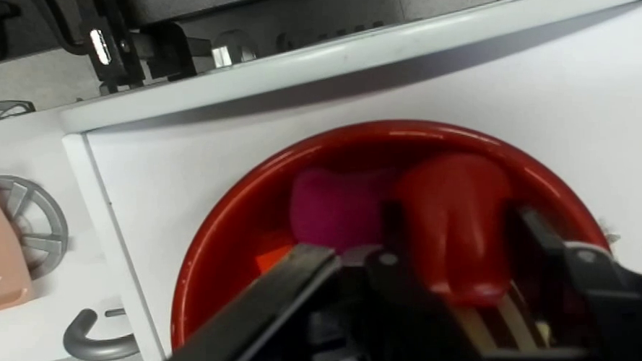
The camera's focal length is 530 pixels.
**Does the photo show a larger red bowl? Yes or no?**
Yes.

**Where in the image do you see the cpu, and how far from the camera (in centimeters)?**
I don't see the cpu anywhere in the frame.

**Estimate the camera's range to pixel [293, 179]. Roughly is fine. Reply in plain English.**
The z-distance from the camera to pixel [293, 179] is 19cm.

